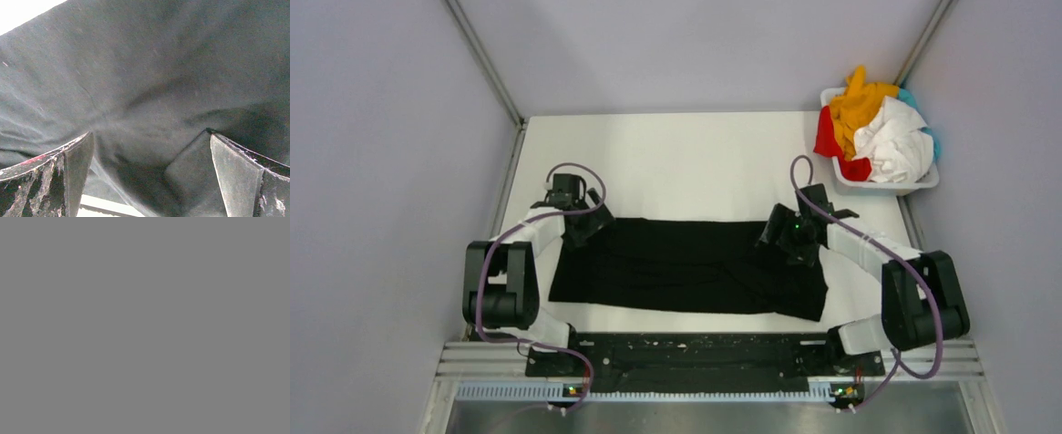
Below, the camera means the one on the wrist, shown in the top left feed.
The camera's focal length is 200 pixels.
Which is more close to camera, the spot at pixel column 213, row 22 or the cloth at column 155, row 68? spot at pixel column 213, row 22
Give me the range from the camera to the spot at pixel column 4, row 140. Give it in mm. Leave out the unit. 318
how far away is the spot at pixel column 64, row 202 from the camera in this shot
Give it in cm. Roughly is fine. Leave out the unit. 10
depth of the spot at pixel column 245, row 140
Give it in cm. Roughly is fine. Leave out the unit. 13
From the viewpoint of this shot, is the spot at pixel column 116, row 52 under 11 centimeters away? Nope
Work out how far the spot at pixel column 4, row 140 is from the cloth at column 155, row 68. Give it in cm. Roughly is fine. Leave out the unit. 30
